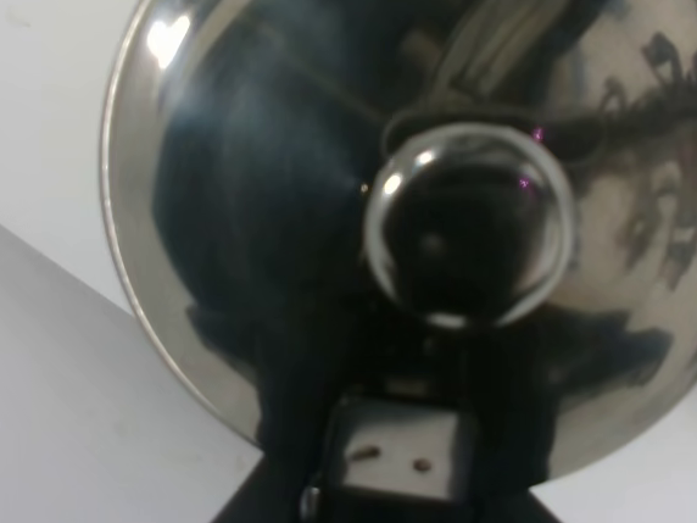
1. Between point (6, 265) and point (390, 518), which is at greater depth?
Point (6, 265).
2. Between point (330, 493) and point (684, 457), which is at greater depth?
Point (684, 457).
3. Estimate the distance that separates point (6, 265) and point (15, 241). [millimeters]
16 mm.
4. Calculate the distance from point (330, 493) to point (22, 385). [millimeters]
339 mm.
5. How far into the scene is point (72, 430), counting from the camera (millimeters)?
379 mm.
